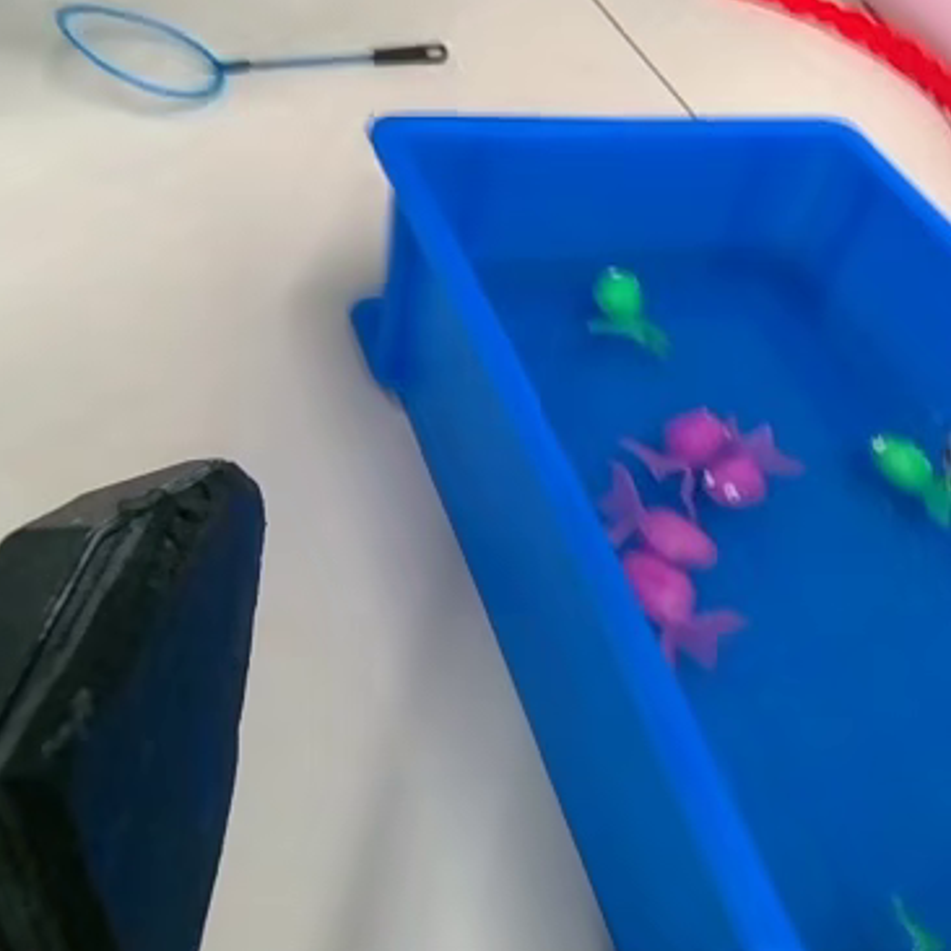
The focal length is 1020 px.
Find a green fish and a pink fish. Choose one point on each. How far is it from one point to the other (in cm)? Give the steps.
Green fish: pixel (900, 461), depth ≈ 35.0 cm
Pink fish: pixel (663, 531), depth ≈ 31.3 cm
Offset in the image plane ≈ 8.8 cm
Depth offset = 35.0 - 31.3 = 3.7 cm
Straight-line distance = sqrt(offset in the image plane^2 + depth offset^2) = sqrt(8.8^2 + 3.7^2) = 9.5 cm
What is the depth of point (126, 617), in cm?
6.6
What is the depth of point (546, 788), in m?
0.27
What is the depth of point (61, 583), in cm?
6.6
